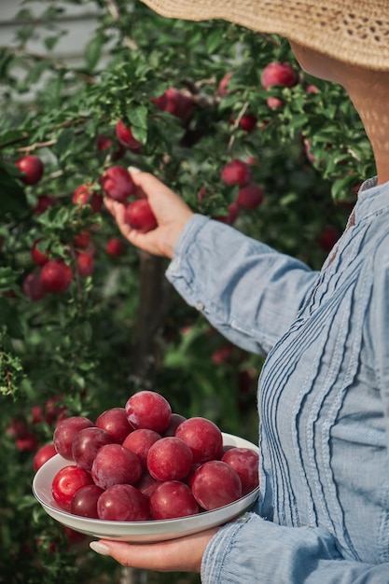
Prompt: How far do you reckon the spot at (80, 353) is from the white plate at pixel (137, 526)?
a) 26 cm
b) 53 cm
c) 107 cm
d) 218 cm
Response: b

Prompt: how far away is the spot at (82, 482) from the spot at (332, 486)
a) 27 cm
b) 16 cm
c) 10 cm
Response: a

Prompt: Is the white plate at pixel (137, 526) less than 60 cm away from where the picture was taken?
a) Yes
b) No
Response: b

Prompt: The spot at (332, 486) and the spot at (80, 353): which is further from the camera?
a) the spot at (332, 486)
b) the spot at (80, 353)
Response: b

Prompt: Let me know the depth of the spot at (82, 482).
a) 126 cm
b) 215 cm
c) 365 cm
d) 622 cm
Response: a

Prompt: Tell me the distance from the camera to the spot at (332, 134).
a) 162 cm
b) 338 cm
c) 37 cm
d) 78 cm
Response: a

